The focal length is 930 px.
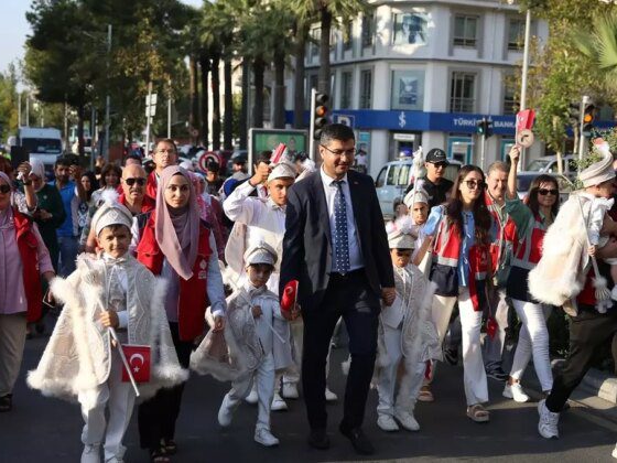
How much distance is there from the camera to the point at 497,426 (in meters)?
6.65

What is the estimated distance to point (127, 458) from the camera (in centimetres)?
572

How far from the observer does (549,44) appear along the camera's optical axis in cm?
3720

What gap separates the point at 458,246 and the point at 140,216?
254 cm

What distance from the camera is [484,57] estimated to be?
51792mm

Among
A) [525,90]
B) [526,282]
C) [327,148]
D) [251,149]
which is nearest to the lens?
[327,148]

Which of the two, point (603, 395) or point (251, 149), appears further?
point (251, 149)

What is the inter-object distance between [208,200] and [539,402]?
9.73 feet

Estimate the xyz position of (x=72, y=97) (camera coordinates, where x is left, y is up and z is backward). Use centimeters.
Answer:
(1482, 839, -5821)

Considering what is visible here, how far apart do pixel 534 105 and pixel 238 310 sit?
35.4 meters

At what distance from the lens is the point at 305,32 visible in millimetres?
40661

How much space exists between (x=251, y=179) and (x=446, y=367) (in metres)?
2.62

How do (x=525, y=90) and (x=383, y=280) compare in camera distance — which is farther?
(x=525, y=90)

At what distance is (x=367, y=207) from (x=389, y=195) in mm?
16201

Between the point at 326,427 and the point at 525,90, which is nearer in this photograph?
the point at 326,427

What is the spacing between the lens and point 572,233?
18.4ft

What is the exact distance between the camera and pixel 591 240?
5547 mm

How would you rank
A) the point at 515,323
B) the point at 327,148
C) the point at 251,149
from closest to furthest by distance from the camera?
the point at 327,148, the point at 515,323, the point at 251,149

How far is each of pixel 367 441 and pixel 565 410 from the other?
2006 millimetres

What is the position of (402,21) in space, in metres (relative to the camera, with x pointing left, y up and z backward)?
(-5.22, 11.63, -51.22)

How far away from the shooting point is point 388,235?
6576 mm

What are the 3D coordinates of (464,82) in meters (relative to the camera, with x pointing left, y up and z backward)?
(-8.76, 8.39, -51.90)

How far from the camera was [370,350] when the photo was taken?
19.2ft
